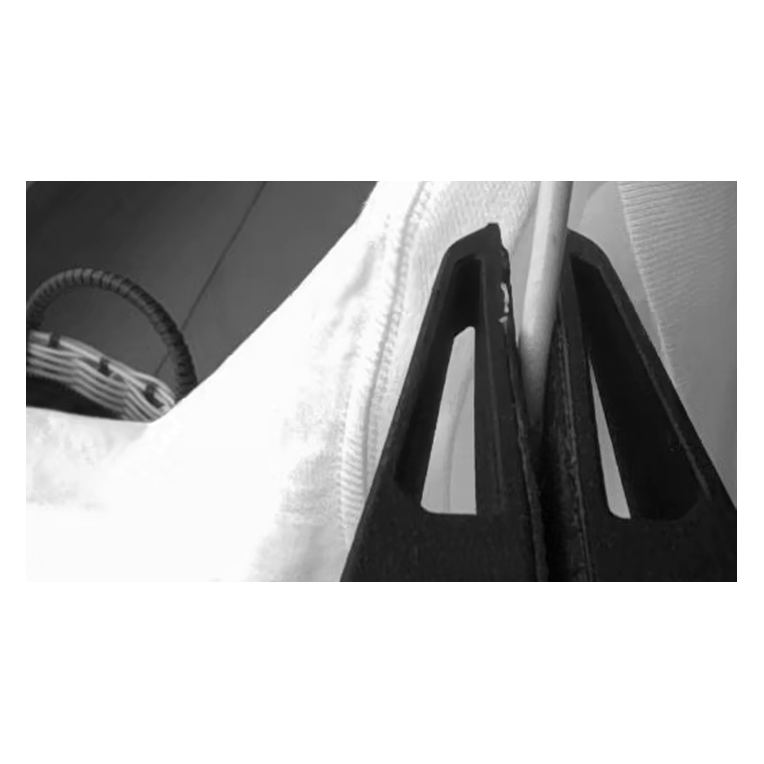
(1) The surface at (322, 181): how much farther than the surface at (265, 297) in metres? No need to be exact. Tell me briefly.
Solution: Close to 0.2 m.
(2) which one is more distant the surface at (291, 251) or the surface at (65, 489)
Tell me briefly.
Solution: the surface at (291, 251)
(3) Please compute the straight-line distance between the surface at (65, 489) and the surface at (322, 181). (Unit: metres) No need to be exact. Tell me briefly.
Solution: 1.0 m or so.
